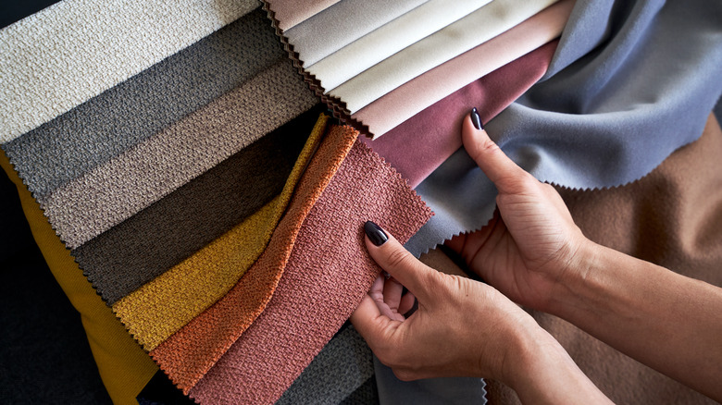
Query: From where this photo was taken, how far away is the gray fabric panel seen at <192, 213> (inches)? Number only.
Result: 16.9
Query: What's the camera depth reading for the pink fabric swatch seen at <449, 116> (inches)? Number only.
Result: 18.1
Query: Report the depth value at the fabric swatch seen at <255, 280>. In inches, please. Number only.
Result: 16.6
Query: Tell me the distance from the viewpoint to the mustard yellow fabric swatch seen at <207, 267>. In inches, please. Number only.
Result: 17.0
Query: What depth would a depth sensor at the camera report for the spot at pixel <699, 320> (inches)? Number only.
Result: 16.8
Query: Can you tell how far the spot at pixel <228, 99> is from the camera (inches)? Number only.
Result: 16.8
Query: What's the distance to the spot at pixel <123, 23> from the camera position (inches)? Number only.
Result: 15.7
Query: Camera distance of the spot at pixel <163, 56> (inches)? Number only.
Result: 16.0
